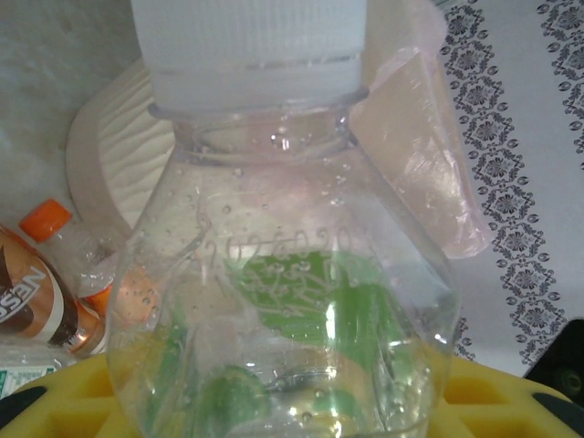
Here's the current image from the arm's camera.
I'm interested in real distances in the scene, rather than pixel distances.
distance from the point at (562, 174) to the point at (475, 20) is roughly 27.4 cm
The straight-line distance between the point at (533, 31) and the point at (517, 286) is 38.2 cm.
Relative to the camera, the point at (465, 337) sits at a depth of 59.0 cm.
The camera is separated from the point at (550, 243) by 52.6 cm.
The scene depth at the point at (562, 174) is 51.6 cm.
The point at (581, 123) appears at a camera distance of 50.3 cm.
